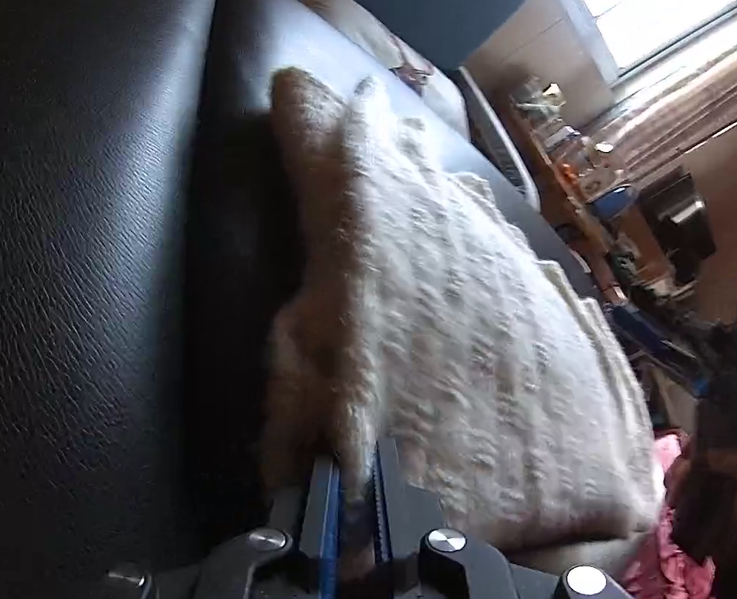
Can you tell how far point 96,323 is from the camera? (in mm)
112 mm
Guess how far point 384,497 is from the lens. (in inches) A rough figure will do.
4 in
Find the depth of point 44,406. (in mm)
90 mm
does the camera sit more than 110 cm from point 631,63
yes
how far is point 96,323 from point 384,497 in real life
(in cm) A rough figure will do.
9 cm
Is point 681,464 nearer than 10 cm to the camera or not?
no
